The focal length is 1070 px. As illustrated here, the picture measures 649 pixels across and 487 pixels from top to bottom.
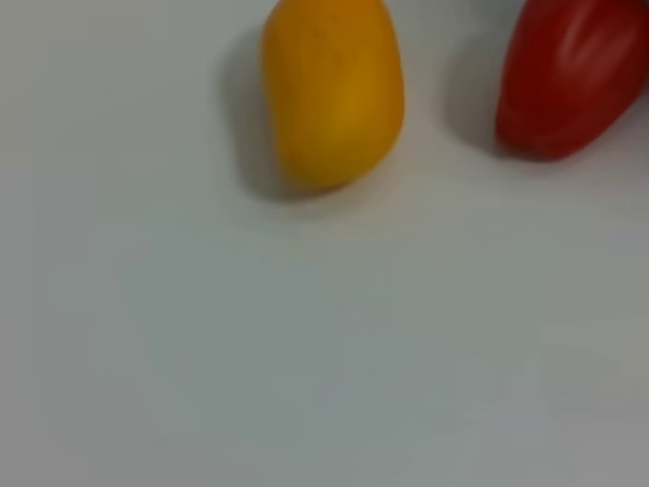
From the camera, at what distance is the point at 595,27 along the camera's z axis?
407 millimetres

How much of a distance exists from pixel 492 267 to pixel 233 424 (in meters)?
0.116

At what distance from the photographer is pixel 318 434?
0.356 meters

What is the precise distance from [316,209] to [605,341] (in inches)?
4.74

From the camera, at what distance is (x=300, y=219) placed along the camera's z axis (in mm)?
417

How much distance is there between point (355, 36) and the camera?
406 mm

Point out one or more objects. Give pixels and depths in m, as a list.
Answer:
- mango (334, 78): 0.395 m

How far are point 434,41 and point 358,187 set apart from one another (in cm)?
9.8

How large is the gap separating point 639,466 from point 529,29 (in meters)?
0.172

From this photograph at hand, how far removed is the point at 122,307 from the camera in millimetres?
388

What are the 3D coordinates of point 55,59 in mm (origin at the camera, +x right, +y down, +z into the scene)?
(-119, -82, 475)

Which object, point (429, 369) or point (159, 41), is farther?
point (159, 41)

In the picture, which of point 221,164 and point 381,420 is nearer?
point 381,420

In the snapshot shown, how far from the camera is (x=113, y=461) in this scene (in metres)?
0.348

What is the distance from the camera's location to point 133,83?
46.6 cm

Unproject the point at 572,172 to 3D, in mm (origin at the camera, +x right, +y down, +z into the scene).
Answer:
(101, -29, 436)

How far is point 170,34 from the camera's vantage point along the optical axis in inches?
19.18
